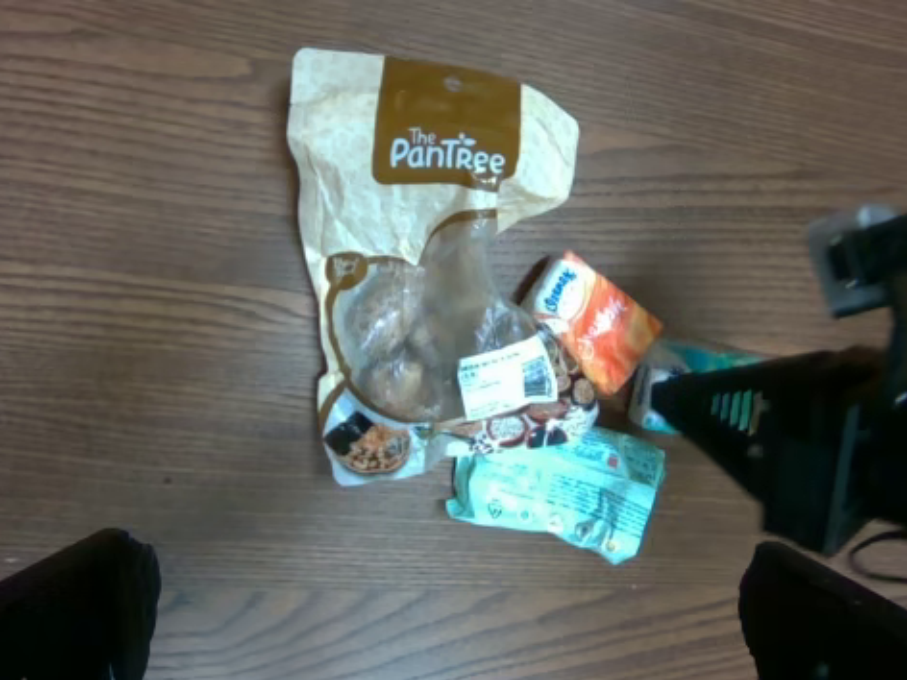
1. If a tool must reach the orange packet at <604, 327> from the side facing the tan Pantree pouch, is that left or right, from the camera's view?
left
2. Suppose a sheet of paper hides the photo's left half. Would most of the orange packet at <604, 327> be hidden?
no
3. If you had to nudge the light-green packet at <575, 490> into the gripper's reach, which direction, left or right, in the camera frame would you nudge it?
left
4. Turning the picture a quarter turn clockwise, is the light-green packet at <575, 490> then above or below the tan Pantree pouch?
below
